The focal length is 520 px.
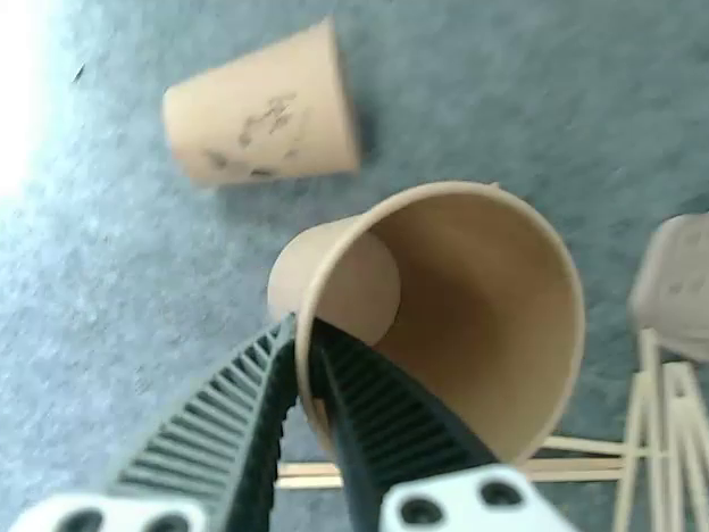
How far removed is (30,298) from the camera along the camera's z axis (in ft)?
0.986

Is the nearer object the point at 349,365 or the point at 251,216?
the point at 349,365

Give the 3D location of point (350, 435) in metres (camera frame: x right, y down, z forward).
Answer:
(-0.001, 0.031, 0.094)

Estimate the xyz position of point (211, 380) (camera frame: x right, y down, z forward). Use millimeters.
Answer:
(-30, 24, 107)

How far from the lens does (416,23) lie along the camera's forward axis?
1.097ft

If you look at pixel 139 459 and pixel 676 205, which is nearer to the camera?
pixel 139 459

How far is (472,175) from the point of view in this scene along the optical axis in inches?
12.47

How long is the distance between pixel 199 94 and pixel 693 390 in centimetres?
31.3

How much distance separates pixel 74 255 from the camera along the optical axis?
0.304m

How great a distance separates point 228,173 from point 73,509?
0.721 ft

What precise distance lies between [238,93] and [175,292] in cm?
12.2

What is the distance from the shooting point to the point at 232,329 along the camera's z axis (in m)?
0.300

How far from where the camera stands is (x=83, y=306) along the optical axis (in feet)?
0.981

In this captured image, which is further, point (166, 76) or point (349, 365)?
point (166, 76)

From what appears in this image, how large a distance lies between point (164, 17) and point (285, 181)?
0.460ft

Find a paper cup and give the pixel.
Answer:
(444, 315)

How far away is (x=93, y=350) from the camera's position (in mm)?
295

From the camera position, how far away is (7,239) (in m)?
0.308
